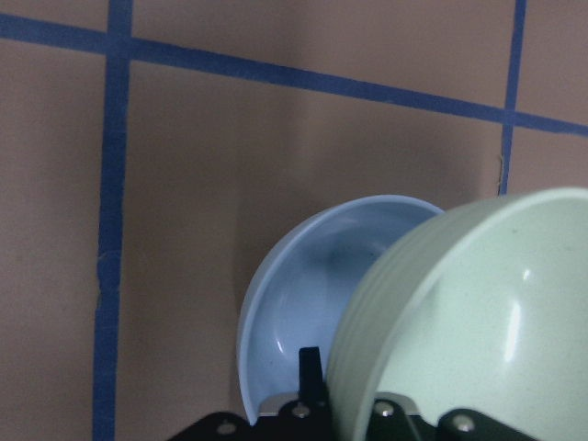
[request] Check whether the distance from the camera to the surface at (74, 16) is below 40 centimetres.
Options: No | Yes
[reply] Yes
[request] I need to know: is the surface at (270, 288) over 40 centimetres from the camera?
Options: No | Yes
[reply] No
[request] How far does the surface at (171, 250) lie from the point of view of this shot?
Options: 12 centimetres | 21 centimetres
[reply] 21 centimetres
